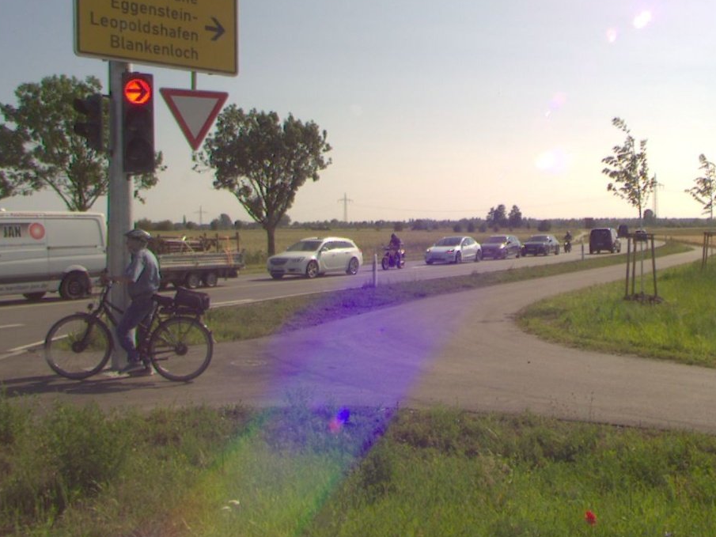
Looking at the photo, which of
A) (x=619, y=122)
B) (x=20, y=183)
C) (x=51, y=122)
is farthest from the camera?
(x=20, y=183)

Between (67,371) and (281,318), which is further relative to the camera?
(281,318)

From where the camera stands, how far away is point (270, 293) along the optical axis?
21649 mm

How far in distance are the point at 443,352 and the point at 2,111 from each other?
32.3 m

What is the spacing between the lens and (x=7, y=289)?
2010 centimetres

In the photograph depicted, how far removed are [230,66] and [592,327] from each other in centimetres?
754

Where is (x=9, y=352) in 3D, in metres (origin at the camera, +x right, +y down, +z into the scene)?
(-4.65, 1.08, 11.06)

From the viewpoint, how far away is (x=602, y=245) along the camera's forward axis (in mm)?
54617

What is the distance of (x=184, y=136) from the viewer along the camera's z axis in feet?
33.6

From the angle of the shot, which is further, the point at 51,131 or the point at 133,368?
the point at 51,131

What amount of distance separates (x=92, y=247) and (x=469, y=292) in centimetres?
1081

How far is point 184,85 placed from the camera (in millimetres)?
10158

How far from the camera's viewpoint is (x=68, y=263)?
2136cm

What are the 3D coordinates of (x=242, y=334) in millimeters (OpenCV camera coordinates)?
(-1881, 1039, 13256)

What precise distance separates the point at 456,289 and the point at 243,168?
31502mm

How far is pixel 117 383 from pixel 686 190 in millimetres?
28903

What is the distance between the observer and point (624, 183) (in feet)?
67.2

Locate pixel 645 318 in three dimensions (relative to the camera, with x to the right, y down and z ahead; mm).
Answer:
(5968, 1004, 15578)

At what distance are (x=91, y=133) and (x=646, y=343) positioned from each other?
31.5 metres

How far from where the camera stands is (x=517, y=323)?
16.0m

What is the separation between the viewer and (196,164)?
48.7 m

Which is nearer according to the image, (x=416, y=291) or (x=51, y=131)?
(x=416, y=291)

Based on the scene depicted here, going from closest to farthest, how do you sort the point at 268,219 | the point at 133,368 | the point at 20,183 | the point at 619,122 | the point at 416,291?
1. the point at 133,368
2. the point at 619,122
3. the point at 416,291
4. the point at 20,183
5. the point at 268,219
